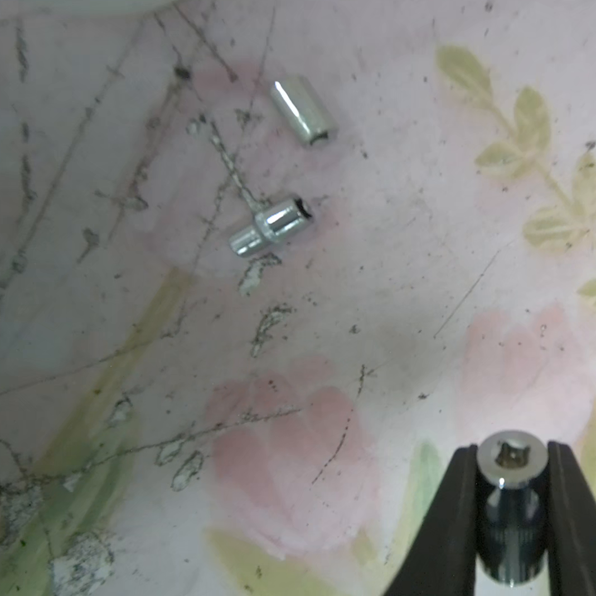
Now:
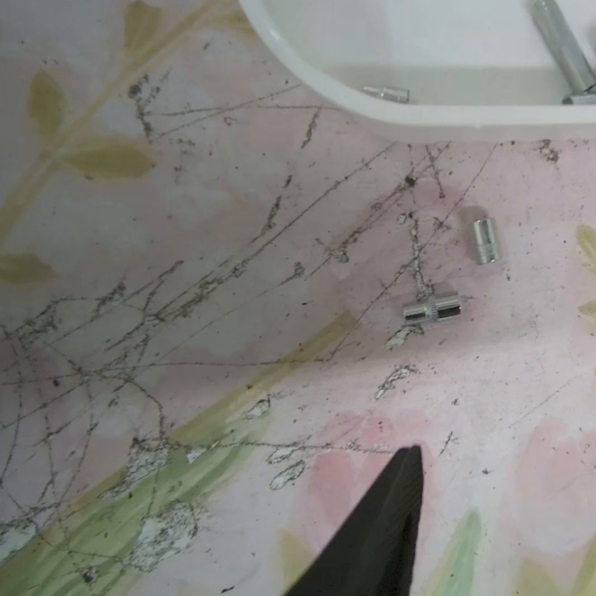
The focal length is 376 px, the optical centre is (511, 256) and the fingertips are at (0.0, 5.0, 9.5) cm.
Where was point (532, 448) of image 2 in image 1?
[472, 352]
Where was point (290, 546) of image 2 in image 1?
[224, 541]
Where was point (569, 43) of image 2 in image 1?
out of view
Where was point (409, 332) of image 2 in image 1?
[262, 266]
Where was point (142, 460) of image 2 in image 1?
[17, 505]
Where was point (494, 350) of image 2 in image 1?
[380, 253]
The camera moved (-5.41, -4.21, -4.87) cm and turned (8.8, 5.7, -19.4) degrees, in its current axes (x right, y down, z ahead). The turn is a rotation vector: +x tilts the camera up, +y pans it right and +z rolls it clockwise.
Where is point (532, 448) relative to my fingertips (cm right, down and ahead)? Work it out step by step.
Same point in image 1: (472, 352)
Lens distortion: small
With the camera's turn undone = (472, 352) rotated by (-8.8, -5.7, 19.4) degrees = (389, 391)
Disparity in x = 389 - 532 = -143 px
Pixels from centre = 389 - 511 = -122 px
Depth = (focal length * move right - pixels from centre * move ahead) / disparity = (376 * (-5.41) - (-122) * (-4.87)) / (-143) = (-2034.16 - 594.14) / (-143) = -2628.3 / (-143) = 18.4 cm
Right of the camera ≈ 1.0 cm
Down from the camera ≈ 8.8 cm
From the fingertips = (right, down, depth) - fingertips = (1.0, 8.8, 18.4) - (0.0, 5.0, 9.5) = (1.0, 3.8, 8.9) cm
Would the fingertips close on that exact spot? no
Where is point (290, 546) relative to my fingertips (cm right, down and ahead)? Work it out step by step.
Same point in image 1: (224, 541)
Lens distortion: small
With the camera's turn undone = (224, 541) rotated by (-8.8, -5.7, 19.4) degrees = (3, 528)
Disparity in x = 3 - 290 = -287 px
Pixels from centre = 3 - 511 = -508 px
Depth = (focal length * move right - pixels from centre * move ahead) / disparity = (376 * (-5.41) - (-508) * (-4.87)) / (-287) = (-2034.16 - 2473.96) / (-287) = -4508.12 / (-287) = 15.7 cm
Right of the camera ≈ -9.2 cm
Down from the camera ≈ 11.4 cm
From the fingertips = (right, down, depth) - fingertips = (-9.2, 11.4, 15.7) - (0.0, 5.0, 9.5) = (-9.2, 6.4, 6.2) cm
Would the fingertips close on that exact spot? no
